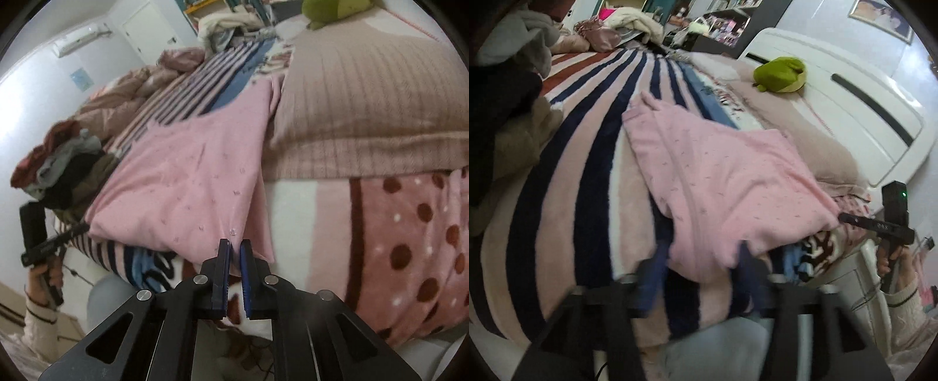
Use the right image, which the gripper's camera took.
Q1. How far off is the green plush toy @ [779, 75] from whoever took this picture?
A1. Around 59.0cm

Q2. What is the Euclidean distance between the surface at [770, 242] and the pink garment @ [718, 182]?
A2. Around 8.5cm

Q3. The surface at [740, 56] — depth?
A3. Around 117.7cm

Q4. Checking: how far is the pink garment @ [718, 182] from my camera right now?
A4. Around 19.4cm

Q5. I need to know which is nearer the camera, the striped blanket @ [592, 164] or the surface at [831, 167].
A5. The striped blanket @ [592, 164]

Q6. Which object lies further away from the lens, the surface at [770, 242] or the surface at [749, 59]?
A6. The surface at [749, 59]

